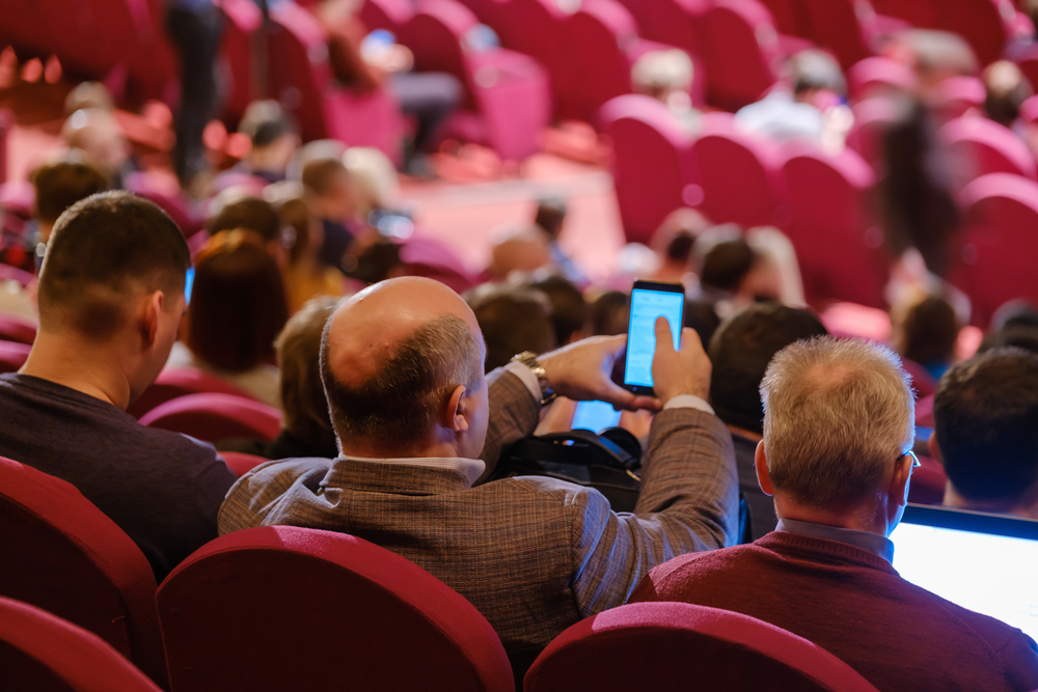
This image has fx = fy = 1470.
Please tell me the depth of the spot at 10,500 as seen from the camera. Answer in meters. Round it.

1.76 meters

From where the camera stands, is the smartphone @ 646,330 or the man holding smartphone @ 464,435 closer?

the man holding smartphone

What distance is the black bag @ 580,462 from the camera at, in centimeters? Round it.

208 centimeters

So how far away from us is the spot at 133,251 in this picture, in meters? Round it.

2.20 meters

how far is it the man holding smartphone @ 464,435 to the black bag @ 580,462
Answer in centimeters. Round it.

25 centimeters

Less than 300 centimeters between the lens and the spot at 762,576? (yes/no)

yes

